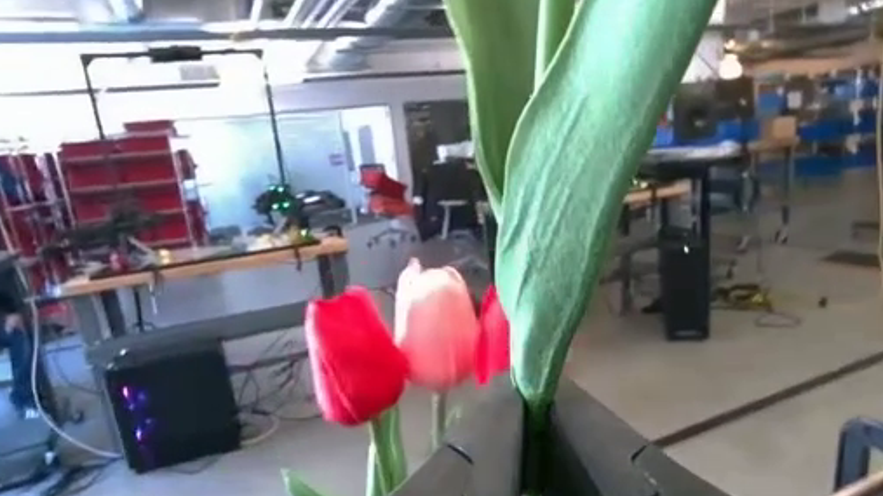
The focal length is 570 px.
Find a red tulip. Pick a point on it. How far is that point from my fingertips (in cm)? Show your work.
Where the fingertips would meet: pixel (531, 402), depth ≈ 11.0 cm
Red tulip: pixel (357, 361), depth ≈ 19.1 cm
Ahead = object depth − fingertip depth = 19.1 − 11.0 = 8.1 cm
Right of the fingertips ≈ -5.1 cm
Down from the fingertips ≈ 0.0 cm
Distance = √(ahead² + right² + down²) = √(8.1² + (-5.1)² + 0.0²) = 9.6 cm
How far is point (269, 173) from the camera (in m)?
4.080
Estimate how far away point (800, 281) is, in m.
4.380
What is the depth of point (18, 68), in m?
4.413
